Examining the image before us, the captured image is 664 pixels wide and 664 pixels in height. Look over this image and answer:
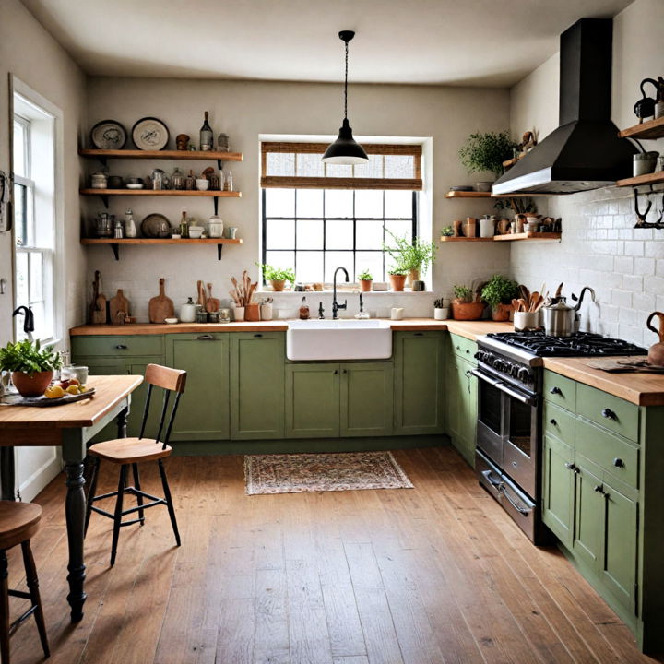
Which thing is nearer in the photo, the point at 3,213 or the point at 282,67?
the point at 3,213

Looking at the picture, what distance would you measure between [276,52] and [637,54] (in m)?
2.44

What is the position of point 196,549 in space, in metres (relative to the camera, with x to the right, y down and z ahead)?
(-0.71, 1.14, 3.78)

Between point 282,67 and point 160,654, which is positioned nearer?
point 160,654

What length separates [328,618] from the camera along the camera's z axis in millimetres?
3041

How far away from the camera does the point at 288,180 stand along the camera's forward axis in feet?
20.7

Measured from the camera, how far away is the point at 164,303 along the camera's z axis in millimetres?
6043

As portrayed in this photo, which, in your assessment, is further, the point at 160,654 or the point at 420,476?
the point at 420,476

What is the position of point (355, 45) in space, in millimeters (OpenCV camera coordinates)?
(165, -2009, 5062)

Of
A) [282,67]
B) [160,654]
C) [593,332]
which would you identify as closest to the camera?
[160,654]

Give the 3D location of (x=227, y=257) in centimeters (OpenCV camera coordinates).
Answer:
(-89, -63, 616)

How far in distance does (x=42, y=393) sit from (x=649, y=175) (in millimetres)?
3073

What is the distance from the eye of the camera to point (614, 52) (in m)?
4.46

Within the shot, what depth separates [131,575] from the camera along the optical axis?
346cm

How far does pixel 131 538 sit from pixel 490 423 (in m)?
2.28

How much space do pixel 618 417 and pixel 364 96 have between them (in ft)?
13.4

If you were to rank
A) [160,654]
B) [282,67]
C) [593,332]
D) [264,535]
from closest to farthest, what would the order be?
[160,654] < [264,535] < [593,332] < [282,67]

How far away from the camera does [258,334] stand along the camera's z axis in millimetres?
5590

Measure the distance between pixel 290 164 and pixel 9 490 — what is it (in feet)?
13.0

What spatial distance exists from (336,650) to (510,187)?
3089 millimetres

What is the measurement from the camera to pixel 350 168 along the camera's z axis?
21.0ft

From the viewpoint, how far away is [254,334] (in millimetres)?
5590

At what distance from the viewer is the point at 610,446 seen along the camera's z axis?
305cm
